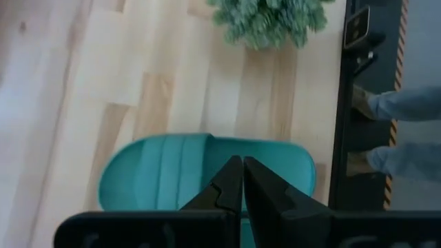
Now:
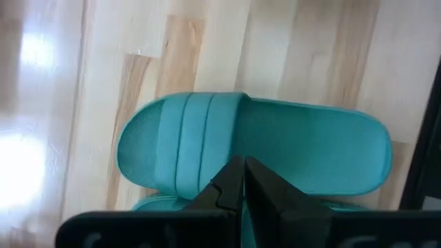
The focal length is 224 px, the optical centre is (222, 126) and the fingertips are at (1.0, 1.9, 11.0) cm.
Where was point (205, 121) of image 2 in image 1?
[180, 156]
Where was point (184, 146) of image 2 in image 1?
[163, 177]
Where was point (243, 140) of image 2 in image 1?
[210, 170]
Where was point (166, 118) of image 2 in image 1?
[146, 156]
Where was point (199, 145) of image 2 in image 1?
[176, 176]
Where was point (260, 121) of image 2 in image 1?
[222, 154]
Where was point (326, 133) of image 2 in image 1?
[271, 160]
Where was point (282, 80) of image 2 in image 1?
[236, 122]
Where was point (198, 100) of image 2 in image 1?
[173, 140]
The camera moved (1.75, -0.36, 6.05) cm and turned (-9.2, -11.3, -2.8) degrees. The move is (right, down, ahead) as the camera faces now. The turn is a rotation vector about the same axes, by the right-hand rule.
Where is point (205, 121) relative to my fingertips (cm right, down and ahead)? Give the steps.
Same point in image 1: (180, 156)
Lens distortion: small
With the camera's turn undone = (180, 156) rotated by (9.2, 11.3, 2.8) degrees = (224, 119)
Parallax in x = 224 − 205 = 19 px
Pixels from centre = 224 − 222 = 2 px
Depth = (focal length × move right − pixels from centre × move ahead) / parallax = (224 × 1.75 − 2 × 6.05) / 19 = (392 − 12.1) / 19 = 379.9 / 19 = 20.0 cm
Right of the camera = (x − centre x) × depth / focal length = (205 − 222) × 20.0 / 224 = -1.5 cm
Down from the camera = (y − centre y) × depth / focal length = (121 − 126) × 20.0 / 224 = -0.4 cm
Offset = (right, down, depth) − fingertips = (-1.5, -0.4, 20.0) − (1.0, 1.9, 11.0) = (-2.5, -2.3, 9.0) cm
Between the fingers? no
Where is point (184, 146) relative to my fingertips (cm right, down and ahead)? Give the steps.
Same point in image 1: (163, 177)
Lens distortion: small
With the camera's turn undone = (163, 177) rotated by (9.2, 11.3, 2.8) degrees = (208, 137)
Parallax in x = 208 − 184 = 24 px
Pixels from centre = 208 − 222 = -14 px
Depth = (focal length × move right − pixels from centre × move ahead) / parallax = (224 × 1.75 − (-14) × 6.05) / 24 = (392 − (-84.7)) / 24 = 476.7 / 24 = 19.9 cm
Right of the camera = (x − centre x) × depth / focal length = (184 − 222) × 19.9 / 224 = -3.4 cm
Down from the camera = (y − centre y) × depth / focal length = (146 − 126) × 19.9 / 224 = 1.8 cm
Offset = (right, down, depth) − fingertips = (-3.4, 1.8, 19.9) − (1.0, 1.9, 11.0) = (-4.4, -0.1, 8.9) cm
Between the fingers? no
